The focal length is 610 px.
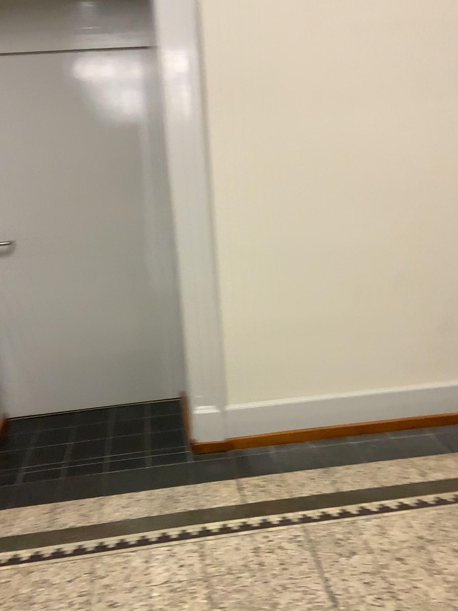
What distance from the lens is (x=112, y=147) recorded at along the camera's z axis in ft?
10.7

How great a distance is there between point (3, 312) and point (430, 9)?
8.65 feet

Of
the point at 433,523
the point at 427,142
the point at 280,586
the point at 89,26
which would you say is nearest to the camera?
the point at 280,586

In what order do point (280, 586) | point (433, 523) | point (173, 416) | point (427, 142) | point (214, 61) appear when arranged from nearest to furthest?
point (280, 586) < point (433, 523) < point (214, 61) < point (427, 142) < point (173, 416)

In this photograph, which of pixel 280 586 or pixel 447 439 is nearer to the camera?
pixel 280 586

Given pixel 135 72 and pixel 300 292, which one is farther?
pixel 135 72

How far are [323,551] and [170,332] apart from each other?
4.64 feet

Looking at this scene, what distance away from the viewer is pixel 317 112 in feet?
8.96

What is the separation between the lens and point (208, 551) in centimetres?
231

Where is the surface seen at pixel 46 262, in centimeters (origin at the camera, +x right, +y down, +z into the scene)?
(-101, -23, 339)

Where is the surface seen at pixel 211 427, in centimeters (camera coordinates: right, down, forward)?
(-9, 60, 303)

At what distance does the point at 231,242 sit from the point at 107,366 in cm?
123

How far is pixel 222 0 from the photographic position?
2546 mm

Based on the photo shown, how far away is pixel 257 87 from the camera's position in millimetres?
2666

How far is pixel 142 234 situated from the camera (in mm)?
3395

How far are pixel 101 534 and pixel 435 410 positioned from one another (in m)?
1.78

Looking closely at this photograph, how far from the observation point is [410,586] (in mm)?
2067

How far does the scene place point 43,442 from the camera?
3228 millimetres

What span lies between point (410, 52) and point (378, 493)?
1.94 metres

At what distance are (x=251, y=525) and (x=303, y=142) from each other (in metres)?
1.67

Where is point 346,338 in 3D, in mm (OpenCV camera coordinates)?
(586, 163, 3042)

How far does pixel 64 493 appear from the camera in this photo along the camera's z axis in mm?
2732
